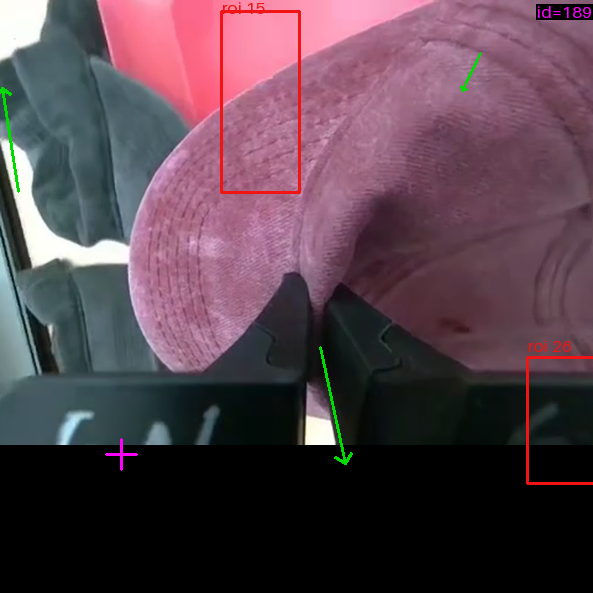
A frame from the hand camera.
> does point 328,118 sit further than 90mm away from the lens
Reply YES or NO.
YES.
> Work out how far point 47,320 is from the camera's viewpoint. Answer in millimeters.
Approximately 371mm.
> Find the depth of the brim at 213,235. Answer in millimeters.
Approximately 131mm.
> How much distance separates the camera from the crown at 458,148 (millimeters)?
Approximately 112mm.
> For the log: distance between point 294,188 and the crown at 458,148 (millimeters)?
Approximately 48mm.
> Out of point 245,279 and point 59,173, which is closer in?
Point 245,279.
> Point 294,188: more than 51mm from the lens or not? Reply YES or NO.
YES.
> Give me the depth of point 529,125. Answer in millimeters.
Approximately 110mm.
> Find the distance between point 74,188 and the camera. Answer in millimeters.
Approximately 340mm.
